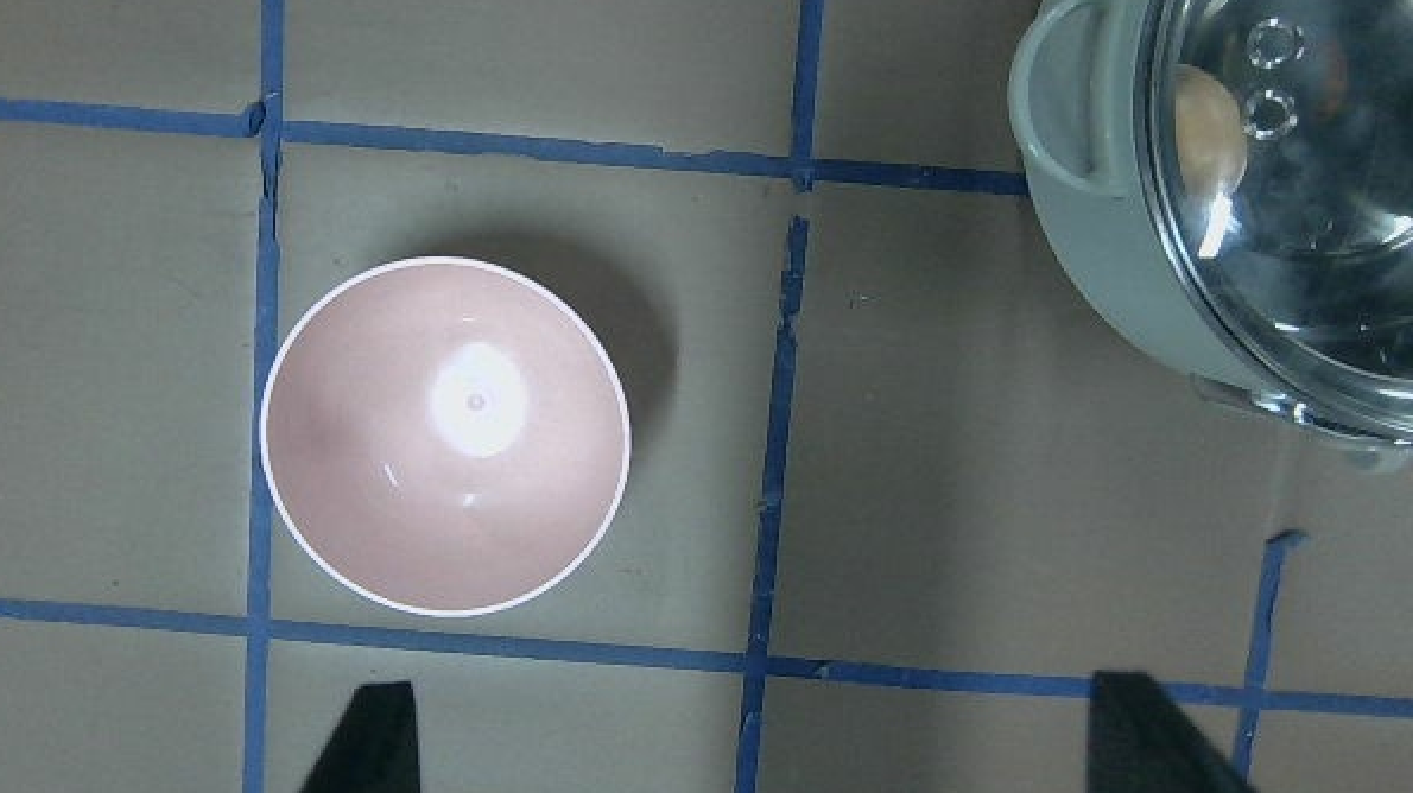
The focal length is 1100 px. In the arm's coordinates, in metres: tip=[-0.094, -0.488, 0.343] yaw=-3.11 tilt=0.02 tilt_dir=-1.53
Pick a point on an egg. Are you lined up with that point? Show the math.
Egg: pixel (1205, 129)
Going straight down, the gripper lands at: (692, 364)
Error right in the image: about 0.193 m
Error up in the image: about 0.097 m
Image right, in the arm's axes = (cos(yaw), sin(yaw)) = (cos(-3.11), sin(-3.11)) = (-1.000, -0.032)
Image up, in the arm's axes = (-sin(yaw), cos(yaw)) = (0.032, -1.000)
Move = error right * image right + error up * image up = 0.193 * (-1.000, -0.032) + 0.097 * (0.032, -1.000) = (-0.190, -0.103) m
Target = tip + move = (-0.094, -0.488) + (-0.190, -0.103) = (-0.284, -0.591) m
Distance to move = sqrt((-0.190)^2 + (-0.103)^2) = 0.216 m
Lined up (within 0.02 m)? 0.216 >= 0.02, so no
